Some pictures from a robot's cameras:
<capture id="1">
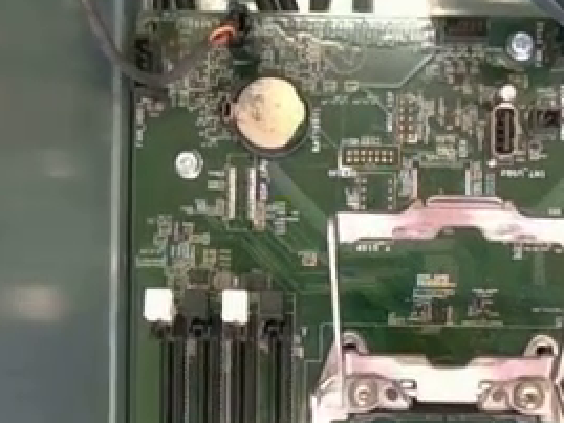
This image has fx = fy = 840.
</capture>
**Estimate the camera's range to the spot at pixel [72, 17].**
21.6 centimeters

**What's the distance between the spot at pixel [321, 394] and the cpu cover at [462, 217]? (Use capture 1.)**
6.4 centimeters

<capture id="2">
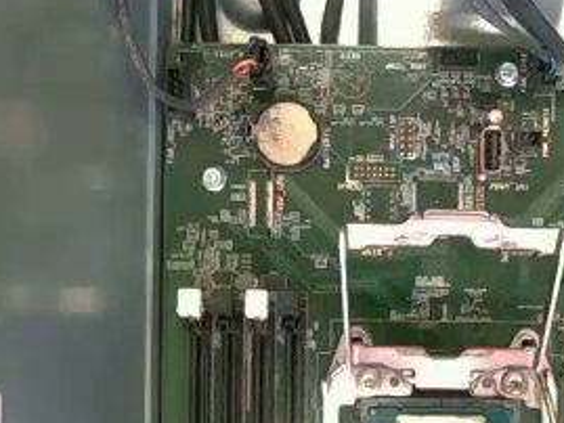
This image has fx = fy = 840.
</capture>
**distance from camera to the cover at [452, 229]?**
26.0 centimeters

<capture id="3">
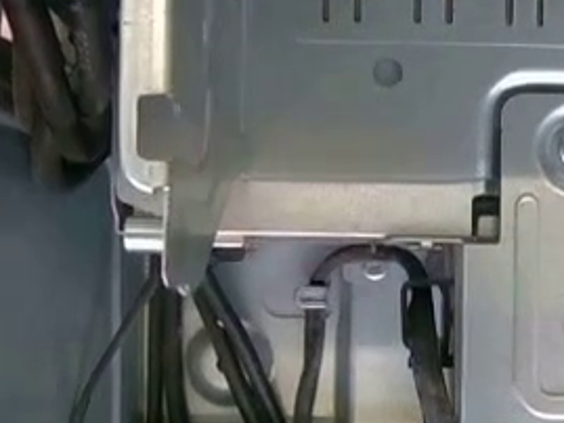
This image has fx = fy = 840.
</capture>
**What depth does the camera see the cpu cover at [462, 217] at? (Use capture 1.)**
23.4 centimeters

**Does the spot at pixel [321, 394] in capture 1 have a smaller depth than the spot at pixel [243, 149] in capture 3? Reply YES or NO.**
NO

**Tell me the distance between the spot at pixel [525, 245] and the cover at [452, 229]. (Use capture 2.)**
2.4 centimeters

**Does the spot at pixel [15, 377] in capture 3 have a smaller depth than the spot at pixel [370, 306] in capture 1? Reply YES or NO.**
YES

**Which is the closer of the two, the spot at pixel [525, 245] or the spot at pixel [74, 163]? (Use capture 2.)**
the spot at pixel [74, 163]

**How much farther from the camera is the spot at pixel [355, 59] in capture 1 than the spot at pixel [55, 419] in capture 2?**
4.1 centimeters

